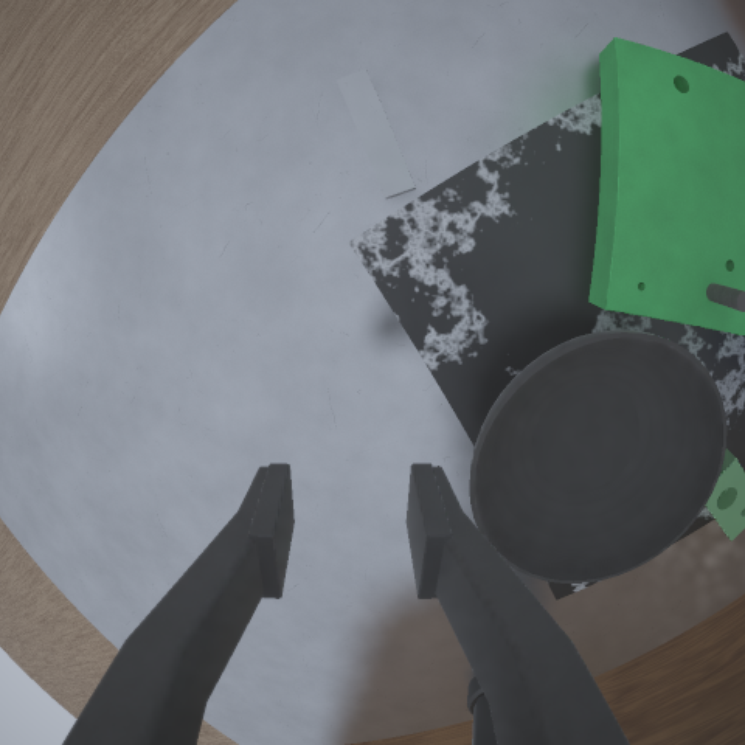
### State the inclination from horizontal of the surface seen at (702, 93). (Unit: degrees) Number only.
0

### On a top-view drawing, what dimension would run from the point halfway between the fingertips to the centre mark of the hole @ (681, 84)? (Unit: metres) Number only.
0.24

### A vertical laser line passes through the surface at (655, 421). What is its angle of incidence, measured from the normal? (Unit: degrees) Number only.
28

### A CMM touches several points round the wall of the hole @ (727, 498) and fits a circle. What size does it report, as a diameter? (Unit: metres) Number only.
0.02

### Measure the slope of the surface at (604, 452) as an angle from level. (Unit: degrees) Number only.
0

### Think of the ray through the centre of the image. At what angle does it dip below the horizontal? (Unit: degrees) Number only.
70

